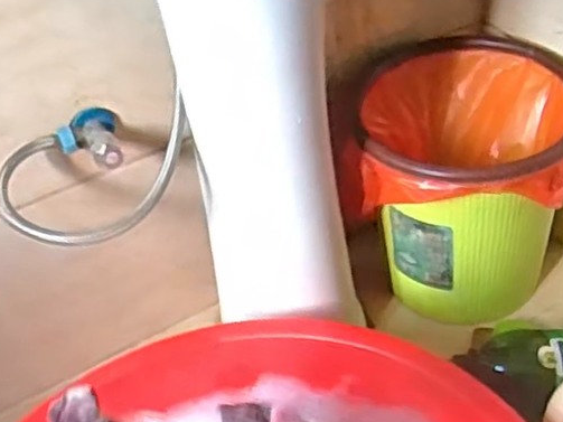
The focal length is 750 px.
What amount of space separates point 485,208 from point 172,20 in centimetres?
39.0

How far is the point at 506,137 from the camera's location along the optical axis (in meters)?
0.940

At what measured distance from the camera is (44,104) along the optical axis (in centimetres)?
79.2

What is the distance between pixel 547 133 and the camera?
2.942 ft

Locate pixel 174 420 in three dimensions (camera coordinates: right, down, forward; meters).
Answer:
(-0.114, 0.223, 0.790)

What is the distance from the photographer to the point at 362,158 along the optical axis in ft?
2.757

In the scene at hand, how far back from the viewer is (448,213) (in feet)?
2.755

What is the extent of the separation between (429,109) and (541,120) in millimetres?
146

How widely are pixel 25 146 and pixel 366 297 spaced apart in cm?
49.1

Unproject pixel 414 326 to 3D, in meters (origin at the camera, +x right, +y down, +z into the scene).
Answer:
(0.183, 0.158, 1.009)

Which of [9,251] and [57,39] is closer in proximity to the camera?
[57,39]

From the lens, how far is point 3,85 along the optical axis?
76.4cm

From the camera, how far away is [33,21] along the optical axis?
2.456ft

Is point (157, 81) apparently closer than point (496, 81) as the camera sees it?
Yes

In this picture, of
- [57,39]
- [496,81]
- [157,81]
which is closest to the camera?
[57,39]

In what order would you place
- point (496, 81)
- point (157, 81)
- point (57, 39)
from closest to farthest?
point (57, 39) → point (157, 81) → point (496, 81)

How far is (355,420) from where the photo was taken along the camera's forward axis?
789 millimetres

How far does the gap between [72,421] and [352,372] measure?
43.1cm

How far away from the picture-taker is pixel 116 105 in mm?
835

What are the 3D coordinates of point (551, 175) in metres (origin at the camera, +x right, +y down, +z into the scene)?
(0.291, -0.039, 0.793)

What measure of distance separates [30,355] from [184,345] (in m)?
0.282

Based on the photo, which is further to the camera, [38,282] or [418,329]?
[418,329]

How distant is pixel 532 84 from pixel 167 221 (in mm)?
479
